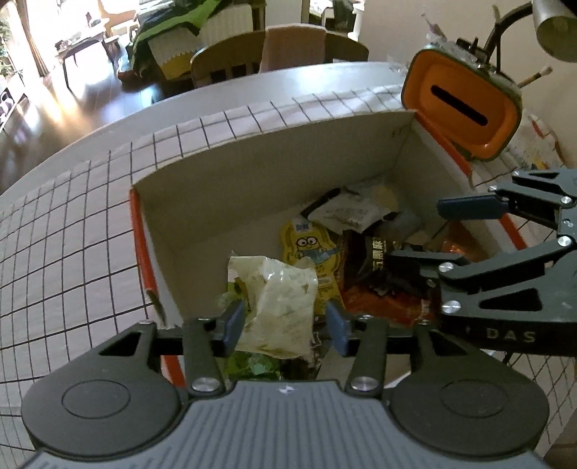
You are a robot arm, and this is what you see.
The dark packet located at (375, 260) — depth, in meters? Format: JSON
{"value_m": 0.199}

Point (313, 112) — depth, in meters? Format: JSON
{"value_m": 0.383}

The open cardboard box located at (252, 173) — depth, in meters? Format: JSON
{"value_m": 0.225}

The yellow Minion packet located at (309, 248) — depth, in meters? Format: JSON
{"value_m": 0.252}

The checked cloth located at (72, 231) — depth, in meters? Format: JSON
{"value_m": 0.274}

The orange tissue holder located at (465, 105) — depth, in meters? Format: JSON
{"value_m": 0.292}

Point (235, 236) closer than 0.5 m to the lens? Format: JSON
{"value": true}

